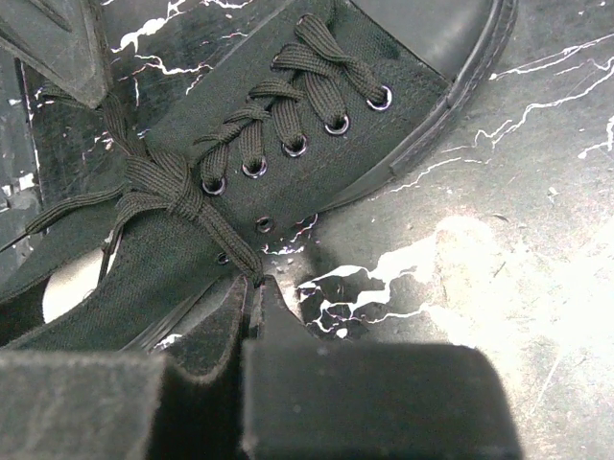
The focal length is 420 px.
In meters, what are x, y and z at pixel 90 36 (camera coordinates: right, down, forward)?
(-0.097, -0.087, 0.180)

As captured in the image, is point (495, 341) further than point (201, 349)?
Yes

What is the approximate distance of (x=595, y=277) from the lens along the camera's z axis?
0.543 feet

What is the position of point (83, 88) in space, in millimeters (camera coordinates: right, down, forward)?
(-105, -67, 188)

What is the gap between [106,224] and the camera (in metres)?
0.156

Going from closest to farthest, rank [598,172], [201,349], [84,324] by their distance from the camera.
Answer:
[201,349] → [84,324] → [598,172]

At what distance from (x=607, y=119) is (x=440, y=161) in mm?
64

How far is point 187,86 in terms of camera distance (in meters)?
0.214

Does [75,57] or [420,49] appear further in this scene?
[75,57]

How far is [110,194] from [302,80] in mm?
85

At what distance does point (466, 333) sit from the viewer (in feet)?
0.566

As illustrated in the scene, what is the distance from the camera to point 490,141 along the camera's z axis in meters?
0.180

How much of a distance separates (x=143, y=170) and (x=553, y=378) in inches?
6.84

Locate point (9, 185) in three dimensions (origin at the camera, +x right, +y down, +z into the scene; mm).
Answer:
(-179, -27, 236)

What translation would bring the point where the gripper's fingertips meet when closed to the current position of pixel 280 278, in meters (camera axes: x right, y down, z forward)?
(0.006, 0.003, 0.043)

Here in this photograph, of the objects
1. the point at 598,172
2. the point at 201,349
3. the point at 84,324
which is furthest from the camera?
the point at 598,172

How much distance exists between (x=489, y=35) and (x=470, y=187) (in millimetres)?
58

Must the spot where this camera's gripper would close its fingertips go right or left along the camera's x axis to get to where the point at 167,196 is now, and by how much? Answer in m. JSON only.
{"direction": "left", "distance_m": 0.031}

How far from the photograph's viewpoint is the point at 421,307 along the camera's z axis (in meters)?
0.177

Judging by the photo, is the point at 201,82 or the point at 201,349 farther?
the point at 201,82

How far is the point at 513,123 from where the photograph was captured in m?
0.179

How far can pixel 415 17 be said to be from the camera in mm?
149

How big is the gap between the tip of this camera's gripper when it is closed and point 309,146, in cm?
5.3

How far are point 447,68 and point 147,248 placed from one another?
123 mm

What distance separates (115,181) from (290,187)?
72 mm

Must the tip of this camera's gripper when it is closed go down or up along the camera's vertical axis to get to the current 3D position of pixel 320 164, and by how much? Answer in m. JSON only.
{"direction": "up", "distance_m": 0.042}

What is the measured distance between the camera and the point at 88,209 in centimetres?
16.1
